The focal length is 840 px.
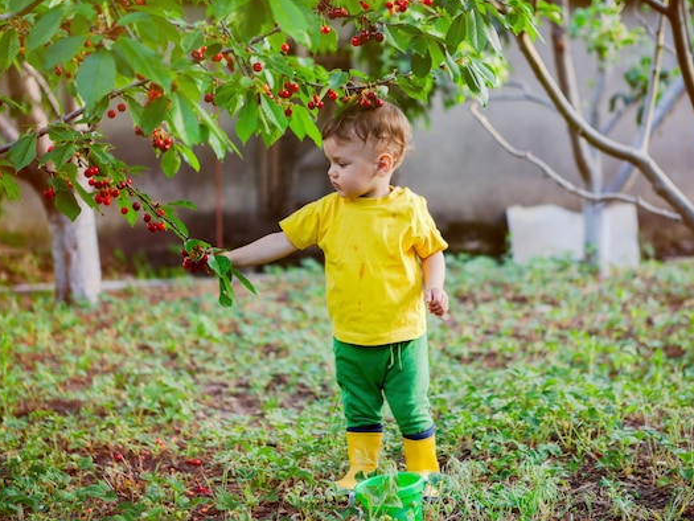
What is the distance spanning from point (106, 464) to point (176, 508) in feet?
1.76

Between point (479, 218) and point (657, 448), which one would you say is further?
point (479, 218)

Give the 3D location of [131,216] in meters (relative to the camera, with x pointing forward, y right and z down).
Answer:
(2.62, -0.67, -0.14)

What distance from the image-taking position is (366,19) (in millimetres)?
2336

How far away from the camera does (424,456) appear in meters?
2.61

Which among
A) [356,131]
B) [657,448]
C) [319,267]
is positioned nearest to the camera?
[356,131]

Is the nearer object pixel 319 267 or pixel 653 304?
pixel 653 304

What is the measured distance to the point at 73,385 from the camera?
3.92 meters

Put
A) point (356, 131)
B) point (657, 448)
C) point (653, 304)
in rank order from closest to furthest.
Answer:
point (356, 131) → point (657, 448) → point (653, 304)

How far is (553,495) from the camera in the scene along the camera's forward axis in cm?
246

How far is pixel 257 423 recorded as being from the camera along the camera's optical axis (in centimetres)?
346

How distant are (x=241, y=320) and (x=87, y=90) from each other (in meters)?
3.79

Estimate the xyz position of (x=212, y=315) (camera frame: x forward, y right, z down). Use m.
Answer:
(5.41, -0.87, 0.35)

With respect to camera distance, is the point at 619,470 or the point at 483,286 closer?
the point at 619,470

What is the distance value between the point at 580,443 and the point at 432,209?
4.91 m

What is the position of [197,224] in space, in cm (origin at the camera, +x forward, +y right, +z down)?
(723, -128, -31)

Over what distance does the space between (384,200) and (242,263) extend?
1.53ft

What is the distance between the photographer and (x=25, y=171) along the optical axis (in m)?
5.19

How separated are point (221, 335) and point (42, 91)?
1.95m

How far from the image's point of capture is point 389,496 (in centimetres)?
217

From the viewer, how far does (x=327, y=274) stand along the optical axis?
262cm

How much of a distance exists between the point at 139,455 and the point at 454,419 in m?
1.15

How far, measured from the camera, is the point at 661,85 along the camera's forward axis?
21.0 feet
